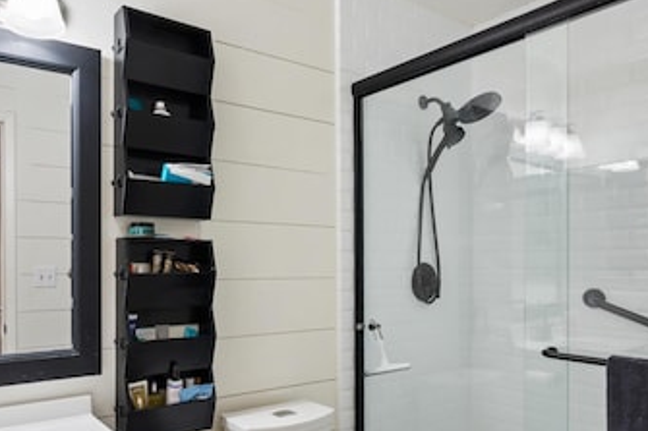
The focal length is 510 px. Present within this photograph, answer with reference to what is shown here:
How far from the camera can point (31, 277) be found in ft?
4.35

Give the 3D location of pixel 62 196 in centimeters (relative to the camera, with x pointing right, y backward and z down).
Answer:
(-78, -140, -6)

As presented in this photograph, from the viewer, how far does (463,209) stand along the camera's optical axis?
7.28 ft

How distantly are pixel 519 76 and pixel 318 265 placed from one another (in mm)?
935

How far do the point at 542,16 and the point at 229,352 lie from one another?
1.39 meters

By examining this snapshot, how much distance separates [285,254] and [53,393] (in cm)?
95

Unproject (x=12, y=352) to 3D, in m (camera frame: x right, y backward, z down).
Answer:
(-0.87, -1.25, 0.38)

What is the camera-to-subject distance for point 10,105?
134 centimetres

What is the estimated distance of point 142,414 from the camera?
1.37 meters

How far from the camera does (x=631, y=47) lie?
208 cm

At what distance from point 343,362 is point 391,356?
20 centimetres

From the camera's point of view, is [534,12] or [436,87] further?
[436,87]

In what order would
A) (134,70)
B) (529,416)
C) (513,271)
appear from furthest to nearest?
(513,271)
(529,416)
(134,70)

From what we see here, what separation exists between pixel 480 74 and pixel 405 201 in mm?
528

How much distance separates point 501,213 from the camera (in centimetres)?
213

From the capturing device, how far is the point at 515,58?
188 cm

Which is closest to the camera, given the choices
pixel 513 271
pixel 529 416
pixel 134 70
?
pixel 134 70

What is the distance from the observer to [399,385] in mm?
2089

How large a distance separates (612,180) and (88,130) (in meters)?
1.74

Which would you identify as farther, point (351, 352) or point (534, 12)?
point (351, 352)

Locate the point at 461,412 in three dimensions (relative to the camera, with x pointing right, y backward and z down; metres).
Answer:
(0.56, -2.22, 0.85)

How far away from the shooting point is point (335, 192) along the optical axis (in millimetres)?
2123

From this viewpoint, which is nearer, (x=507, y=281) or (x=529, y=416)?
(x=529, y=416)
